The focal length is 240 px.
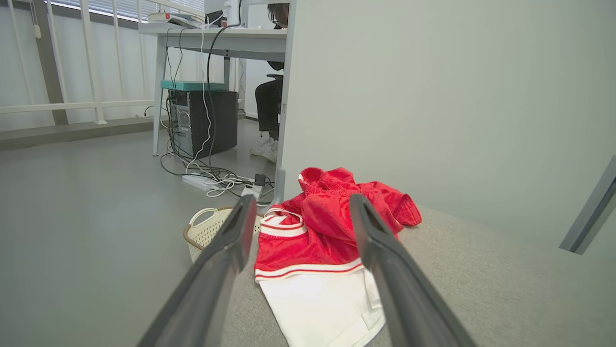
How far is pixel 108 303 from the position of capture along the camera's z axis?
608 mm

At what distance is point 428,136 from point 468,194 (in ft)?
0.717

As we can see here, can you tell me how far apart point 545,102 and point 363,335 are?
0.751m

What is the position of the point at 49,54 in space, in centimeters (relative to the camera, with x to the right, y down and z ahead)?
(-181.8, -91.7, 153.1)

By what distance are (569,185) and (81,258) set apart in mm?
1471

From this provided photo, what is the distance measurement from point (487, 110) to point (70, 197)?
5.520 feet

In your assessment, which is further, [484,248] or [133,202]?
[133,202]

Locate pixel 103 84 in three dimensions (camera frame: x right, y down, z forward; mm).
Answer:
(-1708, -835, 1894)

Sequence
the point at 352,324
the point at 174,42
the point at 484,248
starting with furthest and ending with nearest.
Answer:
the point at 174,42 → the point at 484,248 → the point at 352,324

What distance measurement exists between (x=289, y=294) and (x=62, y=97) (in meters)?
2.467

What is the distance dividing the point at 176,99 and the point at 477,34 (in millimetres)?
1599

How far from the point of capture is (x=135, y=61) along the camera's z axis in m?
2.060

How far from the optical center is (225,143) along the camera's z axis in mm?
1981

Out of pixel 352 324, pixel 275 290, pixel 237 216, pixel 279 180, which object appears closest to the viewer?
pixel 237 216

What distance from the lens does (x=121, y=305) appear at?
61.0cm

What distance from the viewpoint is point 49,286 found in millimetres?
628

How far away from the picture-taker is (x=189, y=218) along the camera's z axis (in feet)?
3.348

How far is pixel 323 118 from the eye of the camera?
0.875m

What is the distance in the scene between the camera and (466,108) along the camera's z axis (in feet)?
2.181

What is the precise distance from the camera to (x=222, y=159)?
1815mm

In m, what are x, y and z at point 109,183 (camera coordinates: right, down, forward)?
(-1.055, -0.007, 1.223)

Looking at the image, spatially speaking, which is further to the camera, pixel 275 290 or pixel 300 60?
pixel 300 60

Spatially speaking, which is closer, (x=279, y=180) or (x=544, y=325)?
(x=544, y=325)
